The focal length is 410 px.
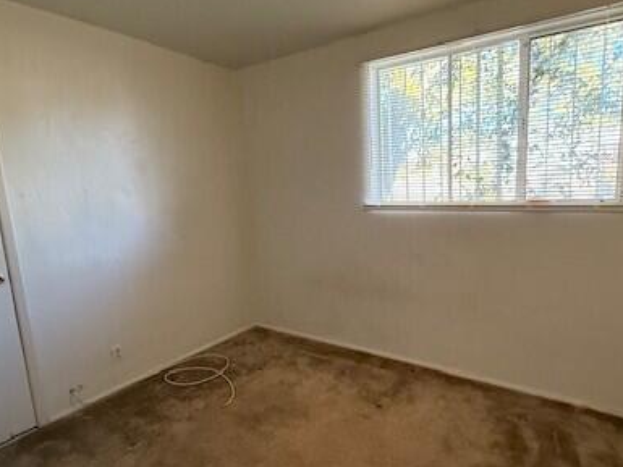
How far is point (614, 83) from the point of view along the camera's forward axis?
2.16 metres

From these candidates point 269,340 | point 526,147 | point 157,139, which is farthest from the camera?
point 269,340

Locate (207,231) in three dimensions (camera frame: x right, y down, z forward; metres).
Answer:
(-0.92, -0.01, 3.54)

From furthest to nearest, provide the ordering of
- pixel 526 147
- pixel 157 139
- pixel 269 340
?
1. pixel 269 340
2. pixel 157 139
3. pixel 526 147

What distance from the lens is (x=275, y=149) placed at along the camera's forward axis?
11.7 feet

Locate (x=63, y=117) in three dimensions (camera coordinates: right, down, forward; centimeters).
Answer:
(-154, -72, 250)

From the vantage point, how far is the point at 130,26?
105 inches

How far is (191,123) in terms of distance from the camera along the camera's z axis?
11.0 ft

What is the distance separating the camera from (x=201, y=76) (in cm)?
339

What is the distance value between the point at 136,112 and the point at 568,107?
2.76m

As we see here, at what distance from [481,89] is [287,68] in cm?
158

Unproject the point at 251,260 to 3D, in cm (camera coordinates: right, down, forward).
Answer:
(-59, 27, 395)

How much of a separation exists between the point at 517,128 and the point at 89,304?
2.92 m

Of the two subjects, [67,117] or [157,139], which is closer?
[67,117]

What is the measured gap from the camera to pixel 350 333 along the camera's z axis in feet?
11.1

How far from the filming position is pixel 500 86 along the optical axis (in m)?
2.48

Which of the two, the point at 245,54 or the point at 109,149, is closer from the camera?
the point at 109,149

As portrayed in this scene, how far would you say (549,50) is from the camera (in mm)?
2318

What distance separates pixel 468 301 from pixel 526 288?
37cm

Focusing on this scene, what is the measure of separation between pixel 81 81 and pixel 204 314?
2.01m

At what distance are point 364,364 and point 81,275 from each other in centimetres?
209

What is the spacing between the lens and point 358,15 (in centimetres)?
265

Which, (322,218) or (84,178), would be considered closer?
(84,178)
